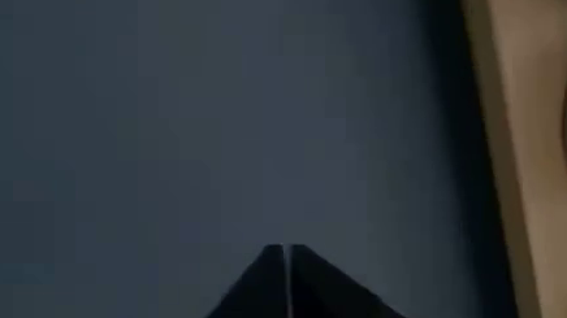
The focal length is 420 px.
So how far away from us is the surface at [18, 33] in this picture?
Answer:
Approx. 14.2 centimeters
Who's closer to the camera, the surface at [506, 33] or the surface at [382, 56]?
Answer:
The surface at [506, 33]
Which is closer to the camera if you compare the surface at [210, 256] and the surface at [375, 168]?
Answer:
The surface at [210, 256]
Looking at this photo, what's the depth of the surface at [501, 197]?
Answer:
Approx. 19.7 centimeters
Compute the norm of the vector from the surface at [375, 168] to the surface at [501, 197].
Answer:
Approx. 5.6 centimeters
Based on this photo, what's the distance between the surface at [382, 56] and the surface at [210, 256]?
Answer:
Approx. 12.3 centimeters
